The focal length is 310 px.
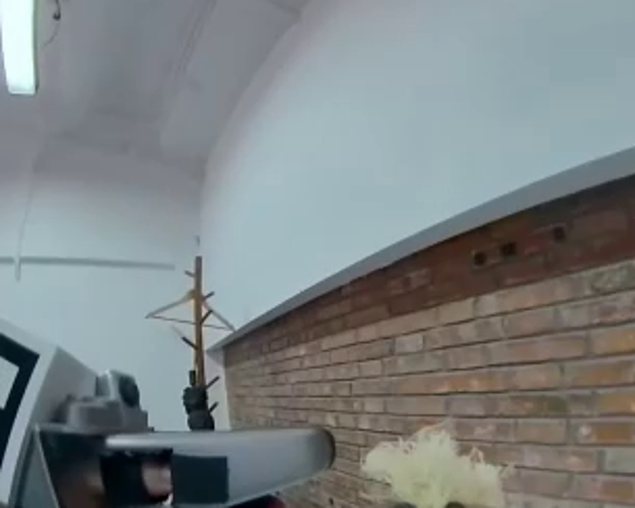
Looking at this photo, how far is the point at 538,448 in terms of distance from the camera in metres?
0.444

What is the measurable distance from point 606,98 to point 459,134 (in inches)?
11.99

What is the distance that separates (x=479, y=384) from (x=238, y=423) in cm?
209.8

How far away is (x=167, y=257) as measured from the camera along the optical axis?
9.876ft

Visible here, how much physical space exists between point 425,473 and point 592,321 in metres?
0.576

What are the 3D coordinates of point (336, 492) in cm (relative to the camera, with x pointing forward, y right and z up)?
(103.8, 1.6, -93.6)

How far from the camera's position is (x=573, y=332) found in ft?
1.484

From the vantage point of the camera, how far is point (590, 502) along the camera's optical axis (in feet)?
1.020

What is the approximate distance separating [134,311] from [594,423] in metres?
3.137

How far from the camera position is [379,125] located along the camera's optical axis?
2.971 feet

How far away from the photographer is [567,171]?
422 mm

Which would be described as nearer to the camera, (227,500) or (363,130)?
(227,500)

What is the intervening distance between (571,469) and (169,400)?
2889 mm

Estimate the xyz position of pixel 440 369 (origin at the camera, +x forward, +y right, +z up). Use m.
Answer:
(0.721, 0.307, -0.290)

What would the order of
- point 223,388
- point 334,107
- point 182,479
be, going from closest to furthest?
point 182,479, point 334,107, point 223,388

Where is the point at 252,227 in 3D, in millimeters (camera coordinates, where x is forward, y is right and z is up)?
(1754, -336, 139)

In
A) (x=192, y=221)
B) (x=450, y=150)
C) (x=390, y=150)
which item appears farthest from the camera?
(x=192, y=221)

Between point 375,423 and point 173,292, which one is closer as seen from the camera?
point 375,423

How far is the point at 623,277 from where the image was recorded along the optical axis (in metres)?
0.394

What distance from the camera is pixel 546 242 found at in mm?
546

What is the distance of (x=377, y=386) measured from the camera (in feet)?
3.024

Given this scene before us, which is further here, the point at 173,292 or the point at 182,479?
the point at 173,292

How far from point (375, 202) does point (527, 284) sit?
444 mm
